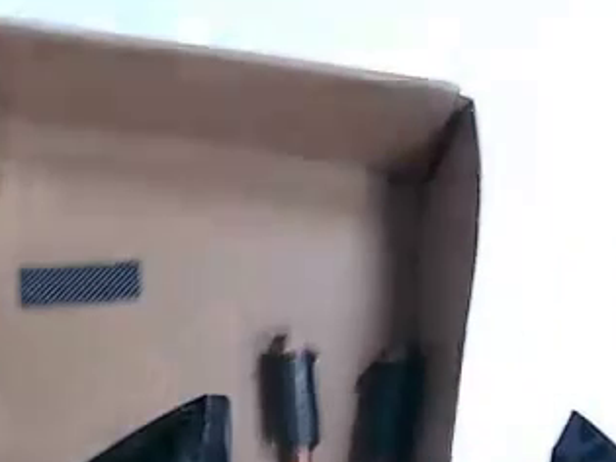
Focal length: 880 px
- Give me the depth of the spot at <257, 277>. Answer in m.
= 0.368
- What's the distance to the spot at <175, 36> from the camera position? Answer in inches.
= 16.3
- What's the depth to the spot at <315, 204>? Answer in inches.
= 15.1
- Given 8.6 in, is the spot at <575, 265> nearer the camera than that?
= No.
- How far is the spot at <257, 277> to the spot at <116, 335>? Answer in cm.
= 6.3
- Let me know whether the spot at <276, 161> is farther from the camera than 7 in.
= Yes.
